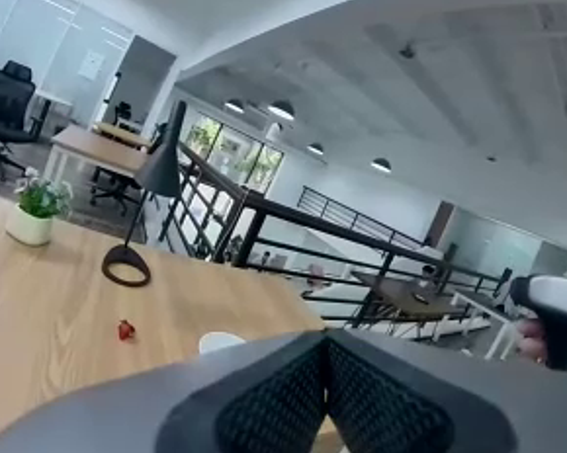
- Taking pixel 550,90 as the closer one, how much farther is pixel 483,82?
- My estimate is 64 centimetres.
